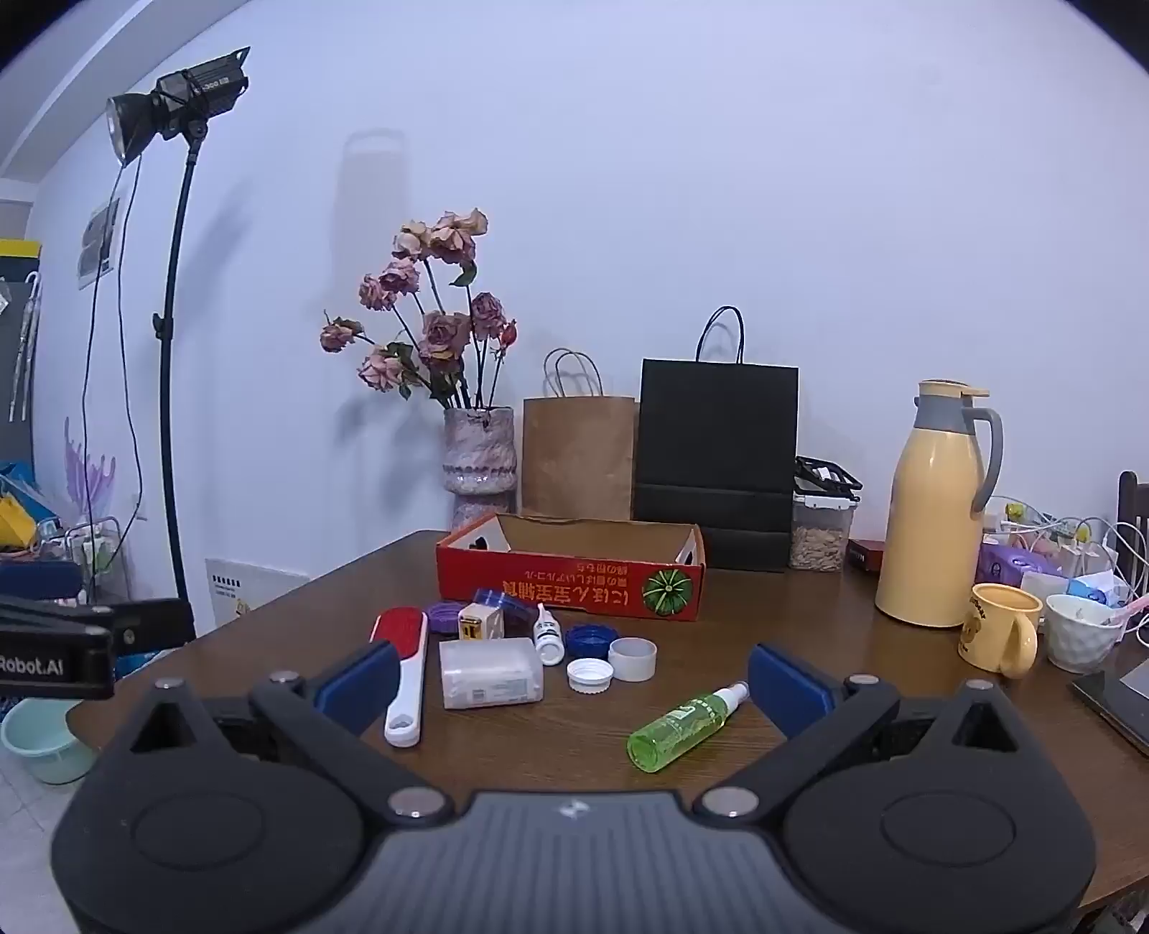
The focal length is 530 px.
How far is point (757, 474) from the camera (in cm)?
78.8
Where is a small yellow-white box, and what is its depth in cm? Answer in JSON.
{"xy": [480, 620], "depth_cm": 51.0}
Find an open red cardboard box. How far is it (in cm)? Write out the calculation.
Position in the image: (568, 586)
Endpoints: (436, 558), (705, 574)
Span in the image = sqrt((705 - 436)^2 + (574 - 558)^2) = 269 px
Actual span ≈ 32.4 cm
Distance from the camera = focal length * actual span / span in the image = 530 * 32.4 / 269 = 63.8 cm
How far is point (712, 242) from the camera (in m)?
0.83
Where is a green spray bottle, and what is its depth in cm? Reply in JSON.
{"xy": [683, 726], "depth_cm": 35.0}
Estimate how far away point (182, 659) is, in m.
0.43
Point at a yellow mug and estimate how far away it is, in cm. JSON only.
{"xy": [1002, 640], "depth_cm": 41.9}
